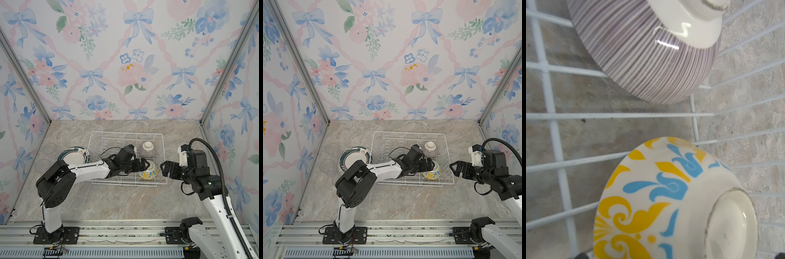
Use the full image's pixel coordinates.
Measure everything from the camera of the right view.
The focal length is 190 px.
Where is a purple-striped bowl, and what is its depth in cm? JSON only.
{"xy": [644, 55], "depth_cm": 10.5}
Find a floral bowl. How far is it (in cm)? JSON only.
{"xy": [650, 230], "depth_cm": 9.8}
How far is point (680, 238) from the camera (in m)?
0.094
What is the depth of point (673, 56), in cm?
11.0
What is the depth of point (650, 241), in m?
0.097
